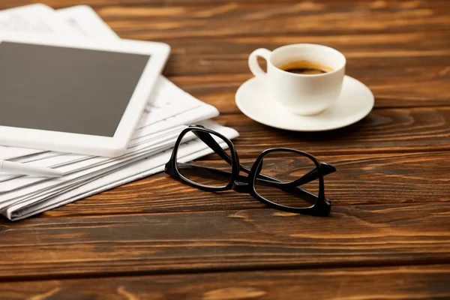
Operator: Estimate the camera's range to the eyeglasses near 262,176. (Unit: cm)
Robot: 81.3
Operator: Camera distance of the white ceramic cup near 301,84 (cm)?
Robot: 86.5
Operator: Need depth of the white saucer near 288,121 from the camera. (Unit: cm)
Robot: 89.0
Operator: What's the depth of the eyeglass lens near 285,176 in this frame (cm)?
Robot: 82.9
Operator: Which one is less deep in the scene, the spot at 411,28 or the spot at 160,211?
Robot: spot at 160,211
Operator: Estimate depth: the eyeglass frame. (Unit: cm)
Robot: 79.5
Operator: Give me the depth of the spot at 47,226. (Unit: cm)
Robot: 76.8
